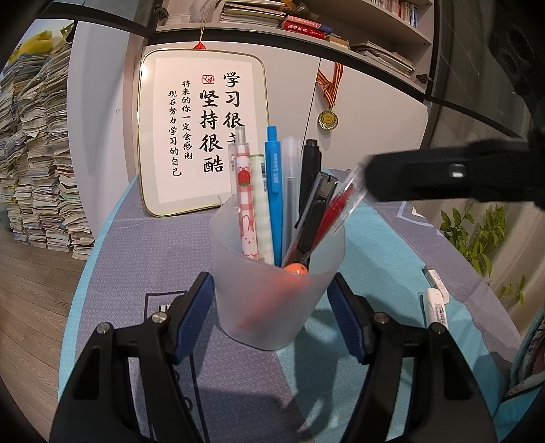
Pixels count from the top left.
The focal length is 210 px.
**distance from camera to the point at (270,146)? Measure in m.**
0.120

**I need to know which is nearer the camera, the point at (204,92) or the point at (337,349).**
point at (337,349)

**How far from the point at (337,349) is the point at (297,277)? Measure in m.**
0.103

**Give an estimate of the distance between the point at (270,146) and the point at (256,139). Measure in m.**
0.185

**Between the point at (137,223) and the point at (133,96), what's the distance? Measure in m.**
0.453

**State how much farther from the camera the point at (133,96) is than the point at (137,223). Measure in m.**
0.185

